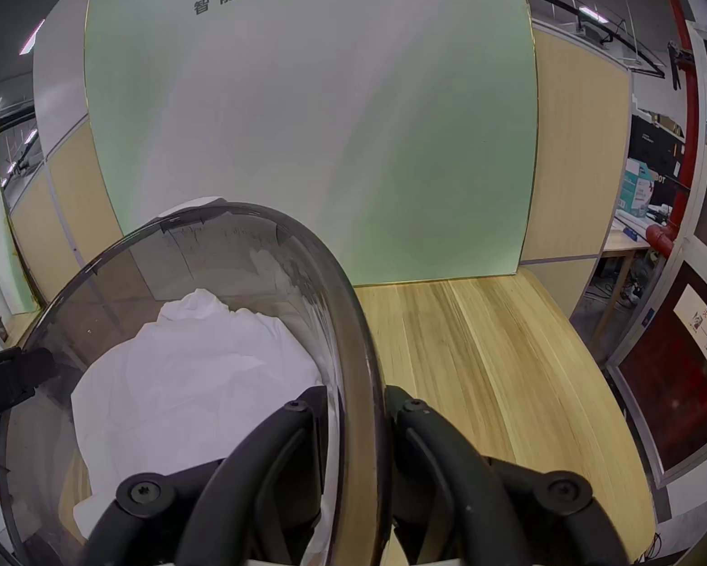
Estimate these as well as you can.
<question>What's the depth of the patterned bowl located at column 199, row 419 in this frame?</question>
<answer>This image doesn't seem to have a patterned bowl in it.</answer>
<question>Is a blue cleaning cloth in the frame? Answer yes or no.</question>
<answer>No.</answer>
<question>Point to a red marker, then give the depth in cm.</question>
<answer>I don't see the red marker anywhere in the frame.</answer>
<question>Is the camera closer to the desk located at column 479, row 381 than to point column 392, row 240? Answer yes or no.</question>
<answer>Yes.</answer>
